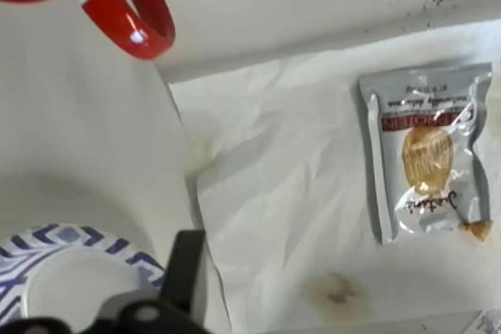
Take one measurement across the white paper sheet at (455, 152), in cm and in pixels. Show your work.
Real size ≈ 17.4 cm
Edge pixels: (436, 30), (481, 309)
Size in pixels = √((481 - 436)² + (309 - 30)²) = 283 px
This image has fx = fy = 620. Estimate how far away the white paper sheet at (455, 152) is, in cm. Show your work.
Depth = focal length × real size / size in pixels = 620 × 17.4 / 283 = 38.1 cm
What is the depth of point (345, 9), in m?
0.341
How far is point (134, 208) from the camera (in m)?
0.393
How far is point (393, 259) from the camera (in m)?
0.383
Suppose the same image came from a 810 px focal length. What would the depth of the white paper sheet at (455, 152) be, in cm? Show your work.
Depth = focal length × real size / size in pixels = 810 × 17.4 / 283 = 49.8 cm
